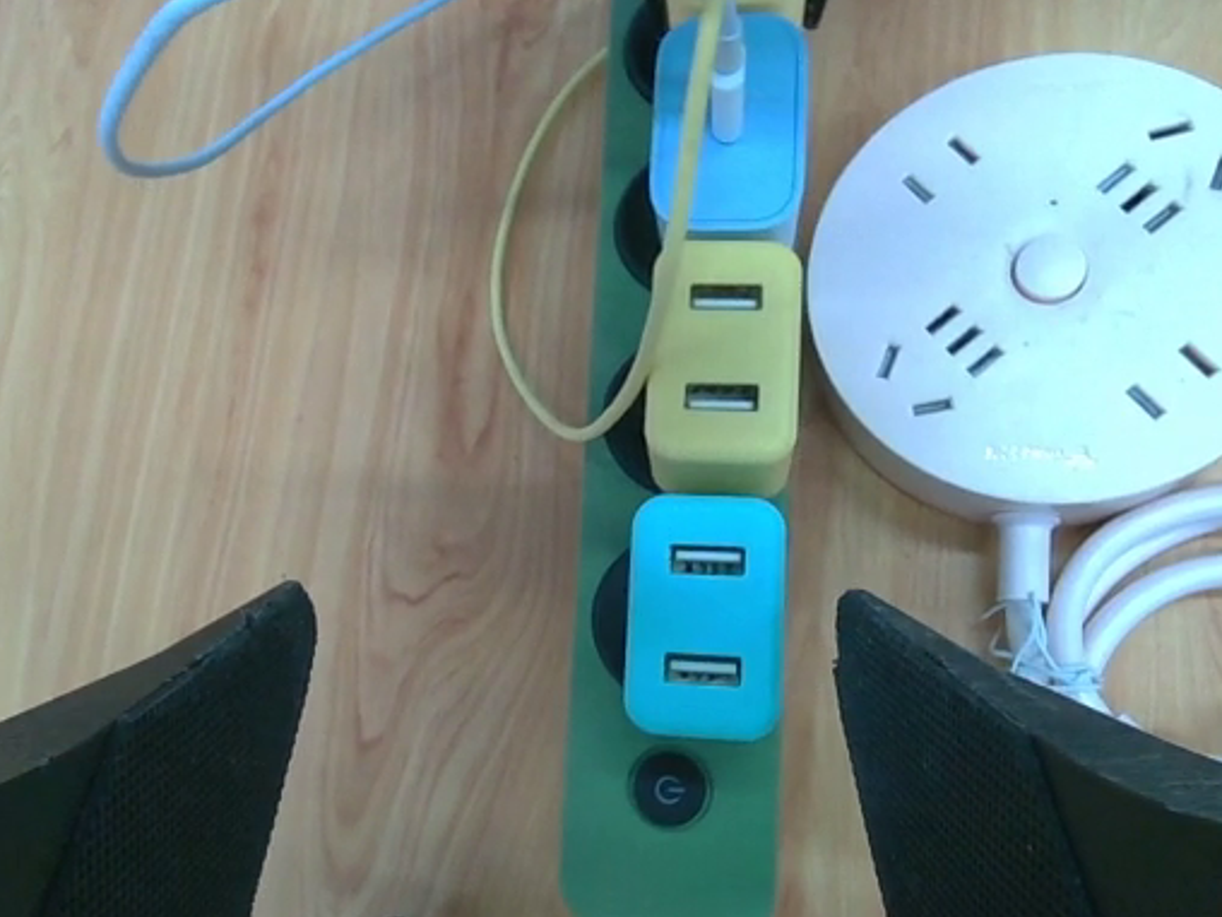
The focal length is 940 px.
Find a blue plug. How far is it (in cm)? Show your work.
Pixel: (710, 554)
Edges: (700, 737), (710, 496)
Apparent size = √((710 - 700)² + (737 - 496)²) = 241 px
Actual size ≈ 4.0 cm
Depth = focal length × actual size / apparent size = 940 × 4.0 / 241 = 15.6 cm
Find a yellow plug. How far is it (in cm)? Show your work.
Pixel: (720, 419)
Edges: (718, 492), (729, 242)
Apparent size = √((729 - 718)² + (492 - 242)²) = 250 px
Actual size ≈ 4.4 cm
Depth = focal length × actual size / apparent size = 940 × 4.4 / 250 = 16.5 cm
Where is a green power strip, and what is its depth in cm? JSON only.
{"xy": [641, 879], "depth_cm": 17.7}
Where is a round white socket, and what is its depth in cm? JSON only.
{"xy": [1074, 258], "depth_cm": 19.2}
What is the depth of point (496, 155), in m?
0.274
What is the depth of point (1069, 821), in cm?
7.9
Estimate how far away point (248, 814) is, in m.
0.122
